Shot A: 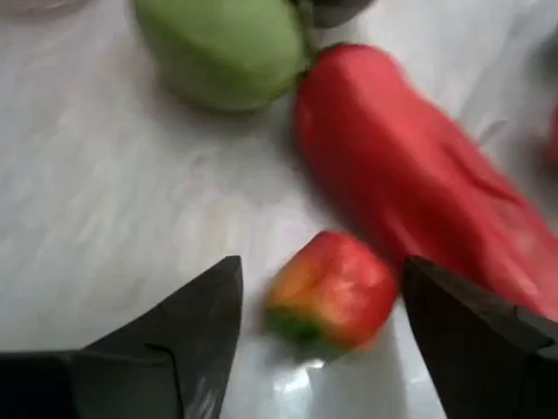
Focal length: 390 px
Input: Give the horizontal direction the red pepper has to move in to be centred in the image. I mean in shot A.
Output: left
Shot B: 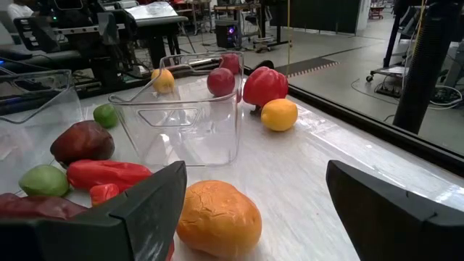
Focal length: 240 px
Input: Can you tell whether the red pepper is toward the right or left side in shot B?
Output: left
